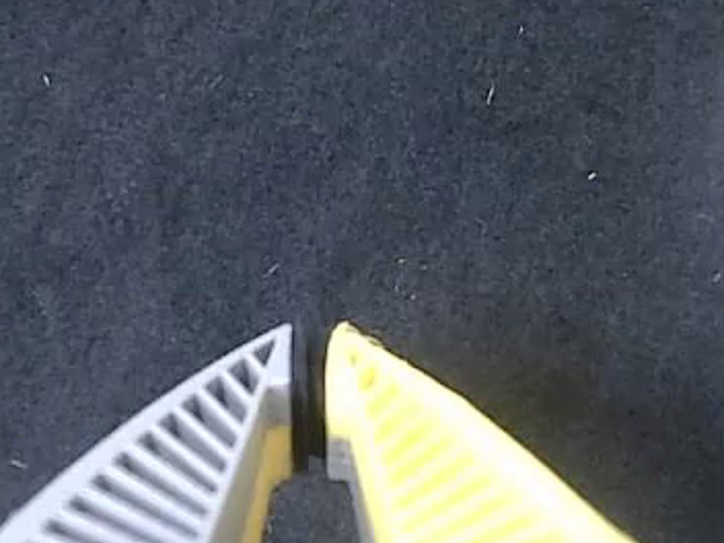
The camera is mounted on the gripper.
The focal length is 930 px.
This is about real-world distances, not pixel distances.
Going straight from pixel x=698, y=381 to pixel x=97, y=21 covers 13.4 cm.
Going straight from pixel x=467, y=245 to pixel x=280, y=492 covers 5.4 cm.
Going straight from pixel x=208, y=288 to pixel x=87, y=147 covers 3.8 cm.
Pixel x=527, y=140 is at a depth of 17.6 cm.
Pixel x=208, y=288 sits 17.0 cm from the camera.
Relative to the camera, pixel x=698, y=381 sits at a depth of 16.3 cm.
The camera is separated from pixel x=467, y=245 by 17.1 cm.
